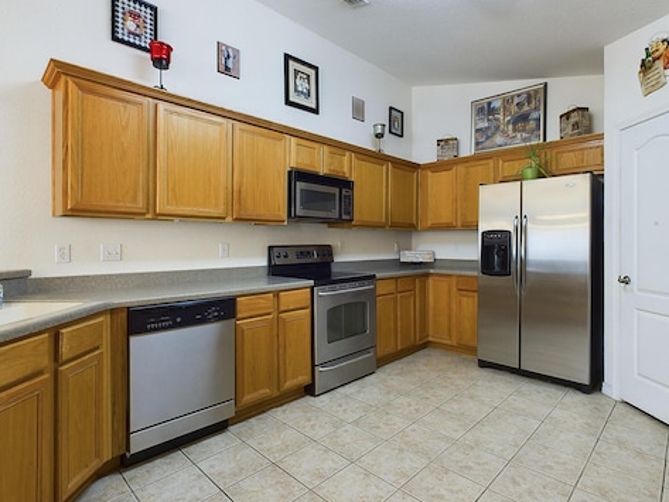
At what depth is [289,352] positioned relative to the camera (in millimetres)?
3031

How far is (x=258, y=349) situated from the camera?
9.27 ft

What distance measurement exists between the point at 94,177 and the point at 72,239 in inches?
18.0

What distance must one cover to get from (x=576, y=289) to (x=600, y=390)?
0.84 m

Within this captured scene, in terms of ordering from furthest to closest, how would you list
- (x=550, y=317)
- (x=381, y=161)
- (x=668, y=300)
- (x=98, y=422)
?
(x=381, y=161)
(x=550, y=317)
(x=668, y=300)
(x=98, y=422)

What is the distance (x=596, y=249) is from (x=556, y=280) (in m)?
0.39

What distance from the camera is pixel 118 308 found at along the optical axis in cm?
217

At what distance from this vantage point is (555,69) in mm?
3903

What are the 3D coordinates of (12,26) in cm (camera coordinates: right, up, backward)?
(-179, 125, -218)

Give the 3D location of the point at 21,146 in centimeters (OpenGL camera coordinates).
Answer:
(-174, 59, -225)

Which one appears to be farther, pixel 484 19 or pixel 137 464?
pixel 484 19

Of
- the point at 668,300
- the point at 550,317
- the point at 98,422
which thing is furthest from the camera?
the point at 550,317

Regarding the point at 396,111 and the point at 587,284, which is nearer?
the point at 587,284

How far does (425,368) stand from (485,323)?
71 cm

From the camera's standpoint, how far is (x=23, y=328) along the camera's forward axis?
1.57m

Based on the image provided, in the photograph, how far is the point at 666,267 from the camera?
275cm

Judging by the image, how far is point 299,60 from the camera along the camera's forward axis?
361 cm

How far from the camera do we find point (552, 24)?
3073mm

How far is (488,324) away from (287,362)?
195 cm

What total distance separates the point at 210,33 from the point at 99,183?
1508 millimetres

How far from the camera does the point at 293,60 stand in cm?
356

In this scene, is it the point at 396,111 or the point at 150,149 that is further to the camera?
the point at 396,111

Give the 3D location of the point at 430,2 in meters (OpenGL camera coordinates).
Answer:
(0.73, 1.89, -2.95)
